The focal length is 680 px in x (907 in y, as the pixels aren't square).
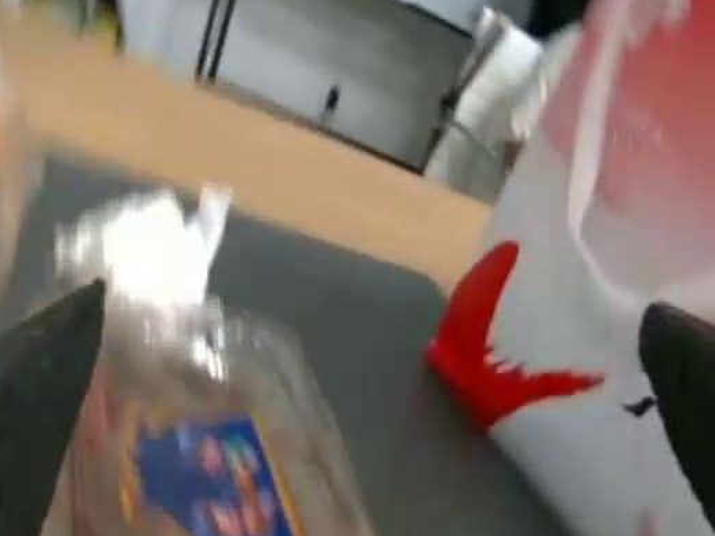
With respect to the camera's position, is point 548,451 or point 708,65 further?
point 548,451

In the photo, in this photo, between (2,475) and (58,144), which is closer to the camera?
(2,475)

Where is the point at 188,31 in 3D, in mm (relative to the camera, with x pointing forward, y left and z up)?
(2750, 699, 729)

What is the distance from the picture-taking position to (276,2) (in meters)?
2.887

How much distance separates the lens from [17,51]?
0.512 metres

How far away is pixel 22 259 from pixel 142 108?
260 mm

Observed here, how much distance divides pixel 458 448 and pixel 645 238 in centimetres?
14.5

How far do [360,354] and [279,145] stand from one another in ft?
0.955

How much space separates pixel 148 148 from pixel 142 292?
0.220 meters

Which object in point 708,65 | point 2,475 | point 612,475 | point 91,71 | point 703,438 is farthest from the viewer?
point 91,71

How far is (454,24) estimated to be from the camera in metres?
3.145

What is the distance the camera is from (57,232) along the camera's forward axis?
13.37 inches

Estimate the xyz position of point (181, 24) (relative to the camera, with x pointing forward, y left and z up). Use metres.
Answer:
(2.731, 0.723, 0.745)

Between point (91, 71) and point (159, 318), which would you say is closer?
point (159, 318)

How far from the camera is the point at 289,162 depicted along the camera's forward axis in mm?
622

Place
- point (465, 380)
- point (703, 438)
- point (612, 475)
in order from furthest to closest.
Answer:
point (465, 380), point (612, 475), point (703, 438)

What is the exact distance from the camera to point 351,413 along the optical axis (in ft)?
1.142

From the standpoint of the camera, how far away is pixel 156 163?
0.473 metres

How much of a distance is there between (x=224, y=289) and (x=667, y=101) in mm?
236

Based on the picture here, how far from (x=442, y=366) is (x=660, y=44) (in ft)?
0.667

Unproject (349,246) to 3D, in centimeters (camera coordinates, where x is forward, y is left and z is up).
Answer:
(53.4, 0.7, 1.3)

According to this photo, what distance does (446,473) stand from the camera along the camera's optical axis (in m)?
0.347

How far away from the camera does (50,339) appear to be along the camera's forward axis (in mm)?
100
